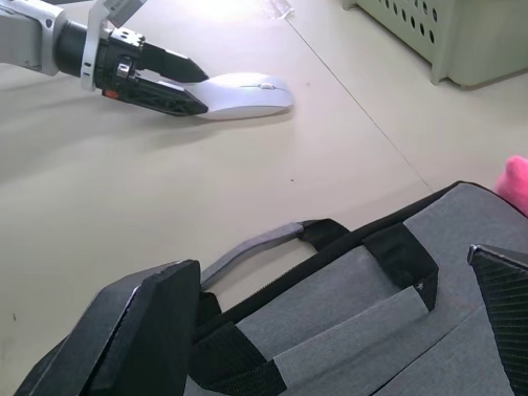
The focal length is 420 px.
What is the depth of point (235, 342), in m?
0.24
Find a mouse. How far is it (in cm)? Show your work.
Pixel: (234, 96)
Opposite edges: (199, 99), (288, 90)
Size in the image = sqrt((288 - 199)^2 + (99 - 90)^2) = 89 px
True size: about 9.6 cm
Depth = focal length * true size / size in the image = 420 * 9.6 / 89 = 45.3 cm
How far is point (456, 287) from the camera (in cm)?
27.4
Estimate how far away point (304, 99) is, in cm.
46.9
